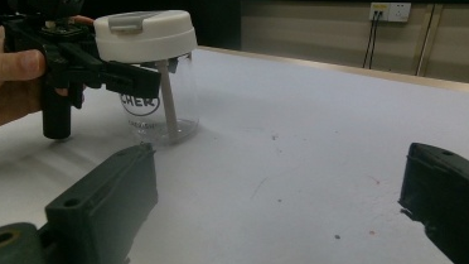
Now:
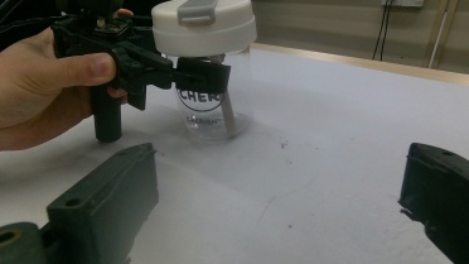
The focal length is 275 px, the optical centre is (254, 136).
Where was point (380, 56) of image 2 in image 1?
[368, 67]
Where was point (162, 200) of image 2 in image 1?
[165, 182]
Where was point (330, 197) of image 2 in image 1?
[315, 178]
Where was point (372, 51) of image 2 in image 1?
[361, 63]
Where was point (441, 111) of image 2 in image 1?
[416, 109]
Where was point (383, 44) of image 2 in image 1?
[372, 57]
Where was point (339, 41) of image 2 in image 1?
[330, 53]
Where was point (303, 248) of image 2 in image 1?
[290, 216]
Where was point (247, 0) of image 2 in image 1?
moved
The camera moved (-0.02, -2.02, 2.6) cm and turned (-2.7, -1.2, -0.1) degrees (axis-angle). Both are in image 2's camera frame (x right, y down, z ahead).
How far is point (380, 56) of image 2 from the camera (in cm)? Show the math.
Same point in image 1: (368, 67)
Lens distortion: small
Corrected for the turn = (368, 67) rotated by (2.7, 1.2, 0.1) degrees = (377, 53)
Disparity in x = 377 - 380 = -3 px, too small to triangulate
Depth by eye ≈ 137.5 cm
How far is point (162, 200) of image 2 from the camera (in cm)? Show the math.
Same point in image 1: (165, 182)
Lens distortion: small
Corrected for the turn = (165, 182) rotated by (2.7, 1.2, 0.1) degrees = (172, 168)
Disparity in y = 168 - 200 = -32 px
Pixels from centre = 168 - 136 = 32 px
Depth = (focal length * move down - pixels from centre * move ahead) / disparity = (275 * (-2.02) - 32 * 2.6) / (-32) = (-555.5 - 83.2) / (-32) = -638.7 / (-32) = 20.0 cm
